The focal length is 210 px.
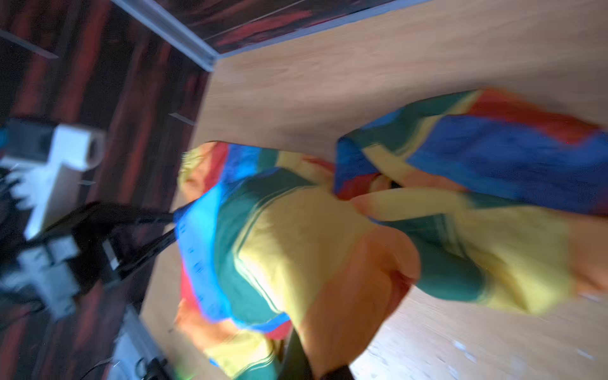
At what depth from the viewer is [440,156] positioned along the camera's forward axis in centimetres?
22.6

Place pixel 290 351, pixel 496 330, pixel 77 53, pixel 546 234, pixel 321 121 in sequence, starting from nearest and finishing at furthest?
1. pixel 290 351
2. pixel 546 234
3. pixel 496 330
4. pixel 321 121
5. pixel 77 53

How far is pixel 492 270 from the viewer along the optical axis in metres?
0.168

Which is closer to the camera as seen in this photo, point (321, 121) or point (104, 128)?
point (321, 121)

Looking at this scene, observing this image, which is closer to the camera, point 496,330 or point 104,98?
point 496,330

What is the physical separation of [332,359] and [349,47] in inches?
16.15

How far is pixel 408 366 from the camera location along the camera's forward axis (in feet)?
0.756

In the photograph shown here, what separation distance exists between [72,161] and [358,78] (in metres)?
0.353

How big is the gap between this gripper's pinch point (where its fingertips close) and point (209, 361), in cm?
44.0

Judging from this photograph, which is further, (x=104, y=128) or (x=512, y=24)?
(x=104, y=128)

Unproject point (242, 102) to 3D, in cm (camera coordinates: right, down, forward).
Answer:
(-14.6, -19.3, 50.6)

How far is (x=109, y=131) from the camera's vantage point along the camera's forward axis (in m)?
0.532

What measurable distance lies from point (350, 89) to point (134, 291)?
786mm

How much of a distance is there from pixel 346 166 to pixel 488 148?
0.480ft

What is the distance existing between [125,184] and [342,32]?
0.636m

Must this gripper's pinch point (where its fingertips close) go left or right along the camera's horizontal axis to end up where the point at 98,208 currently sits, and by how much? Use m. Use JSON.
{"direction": "left", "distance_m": 0.180}

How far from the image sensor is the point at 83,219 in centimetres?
16.9

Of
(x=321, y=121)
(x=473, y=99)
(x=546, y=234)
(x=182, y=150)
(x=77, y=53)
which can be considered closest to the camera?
(x=546, y=234)

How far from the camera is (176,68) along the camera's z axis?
630 millimetres

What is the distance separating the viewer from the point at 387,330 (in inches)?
9.76

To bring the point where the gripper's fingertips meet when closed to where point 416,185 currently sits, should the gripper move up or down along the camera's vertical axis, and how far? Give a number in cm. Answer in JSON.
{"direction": "up", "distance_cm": 5.5}

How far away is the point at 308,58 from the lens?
0.412m

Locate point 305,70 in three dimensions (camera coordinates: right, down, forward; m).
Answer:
(0.002, -0.212, 0.409)

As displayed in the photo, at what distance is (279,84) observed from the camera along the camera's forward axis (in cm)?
44.5

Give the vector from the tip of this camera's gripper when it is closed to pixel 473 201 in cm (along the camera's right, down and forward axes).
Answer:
(14.8, -4.1, 9.1)

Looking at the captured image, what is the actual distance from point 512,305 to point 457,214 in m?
0.076

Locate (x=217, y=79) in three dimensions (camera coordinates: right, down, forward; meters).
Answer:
(-0.246, -0.290, 0.601)
